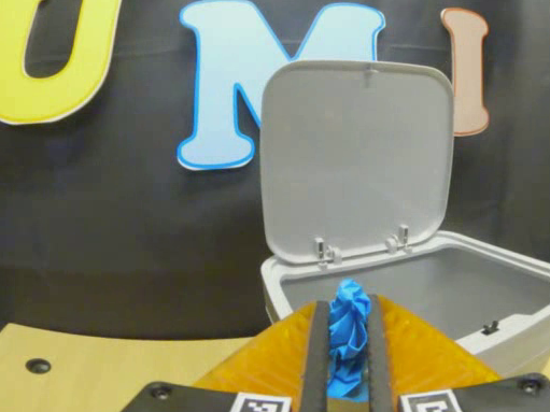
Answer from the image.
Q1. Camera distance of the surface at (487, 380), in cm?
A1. 7.2

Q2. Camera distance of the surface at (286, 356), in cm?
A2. 10.3

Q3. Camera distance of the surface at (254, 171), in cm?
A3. 61.0

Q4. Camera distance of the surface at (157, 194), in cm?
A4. 58.5

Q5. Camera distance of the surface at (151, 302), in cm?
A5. 62.7

